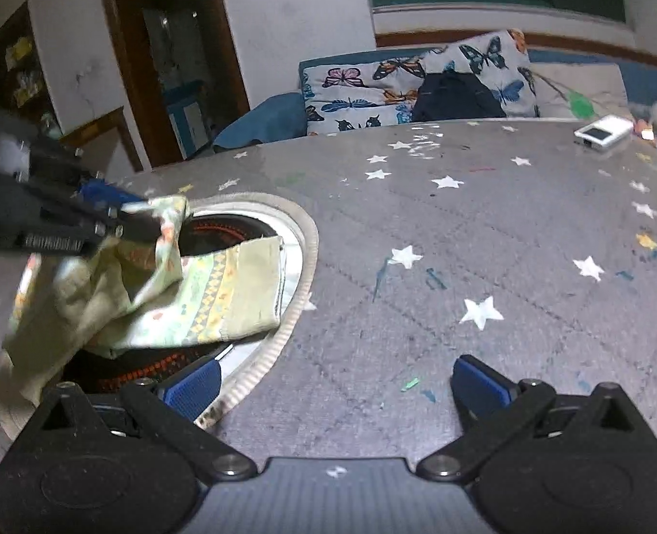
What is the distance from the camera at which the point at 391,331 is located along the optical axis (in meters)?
0.19

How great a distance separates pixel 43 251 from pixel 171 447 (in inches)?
5.36

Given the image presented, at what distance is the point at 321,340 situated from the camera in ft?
0.64

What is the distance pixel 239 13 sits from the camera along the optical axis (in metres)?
1.67

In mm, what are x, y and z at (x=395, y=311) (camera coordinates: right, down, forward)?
(39, 26, 202)

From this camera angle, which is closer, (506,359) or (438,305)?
(506,359)

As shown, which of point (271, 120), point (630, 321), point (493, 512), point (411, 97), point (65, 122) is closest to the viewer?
point (493, 512)

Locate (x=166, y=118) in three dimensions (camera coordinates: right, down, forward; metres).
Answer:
(-1.256, -1.154, 2.406)

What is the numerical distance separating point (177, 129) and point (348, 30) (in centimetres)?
189.8

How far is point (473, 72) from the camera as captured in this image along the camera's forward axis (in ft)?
4.79

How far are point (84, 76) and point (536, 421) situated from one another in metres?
3.10

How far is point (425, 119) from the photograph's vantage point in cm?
138.9

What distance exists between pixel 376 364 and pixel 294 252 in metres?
0.13

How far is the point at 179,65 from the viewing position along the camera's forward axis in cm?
362.5

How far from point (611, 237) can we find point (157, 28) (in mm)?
4372

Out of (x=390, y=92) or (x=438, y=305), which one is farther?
(x=390, y=92)

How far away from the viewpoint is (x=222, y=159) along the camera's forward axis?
52.1 cm

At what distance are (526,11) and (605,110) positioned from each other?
115.3 centimetres

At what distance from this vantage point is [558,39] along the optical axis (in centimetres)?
158.8

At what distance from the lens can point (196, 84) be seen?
3.16m

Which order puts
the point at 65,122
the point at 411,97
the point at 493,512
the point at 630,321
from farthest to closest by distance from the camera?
the point at 65,122 > the point at 411,97 > the point at 630,321 > the point at 493,512

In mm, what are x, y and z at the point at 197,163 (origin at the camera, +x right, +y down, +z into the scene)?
(-212, -168, 535)
